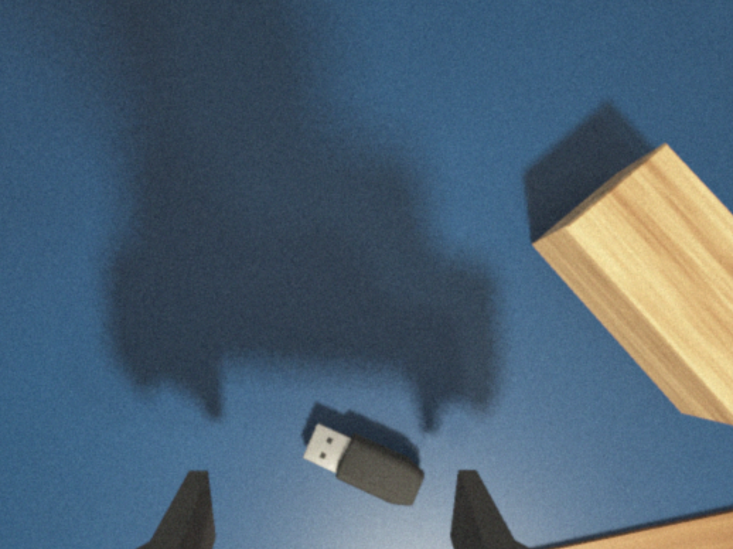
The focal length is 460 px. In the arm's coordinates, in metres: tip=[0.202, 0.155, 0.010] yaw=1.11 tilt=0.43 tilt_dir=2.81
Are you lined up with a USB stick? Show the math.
USB stick: at (365, 464)
Where the gripper would land: (337, 477)
Error right in the picture ≈ 0.009 m
Error up in the picture ≈ 0.004 m
Picture right, in the arm's axes = (cos(yaw), sin(yaw)) = (cos(1.11), sin(1.11)) = (0.445, 0.896)
Picture up, in the arm's axes = (-sin(yaw), cos(yaw)) = (-0.896, 0.445)
Move = error right * picture right + error up * picture up = 0.009 * (0.445, 0.896) + 0.004 * (-0.896, 0.445) = (0.000, 0.010) m
Target = tip + move = (0.202, 0.155) + (0.000, 0.010) = (0.202, 0.165) m
Length of the move = sqrt(0.000^2 + 0.010^2) = 0.010 m
Lined up (within 0.02 m)? 0.010 < 0.02, so yes
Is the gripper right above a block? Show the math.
Block: at (658, 278)
Where the gripper would land: (337, 477)
Error right in the picture ≈ 0.089 m
Error up in the picture ≈ 0.061 m
Picture right, in the arm's axes = (cos(yaw), sin(yaw)) = (cos(1.11), sin(1.11)) = (0.445, 0.896)
Picture up, in the arm's axes = (-sin(yaw), cos(yaw)) = (-0.896, 0.445)
Move = error right * picture right + error up * picture up = 0.089 * (0.445, 0.896) + 0.061 * (-0.896, 0.445) = (-0.015, 0.107) m
Target = tip + move = (0.202, 0.155) + (-0.015, 0.107) = (0.187, 0.262) m
Length of the move = sqrt((-0.015)^2 + 0.107^2) = 0.108 m
Lined up (within 0.02 m)? 0.108 >= 0.02, so no
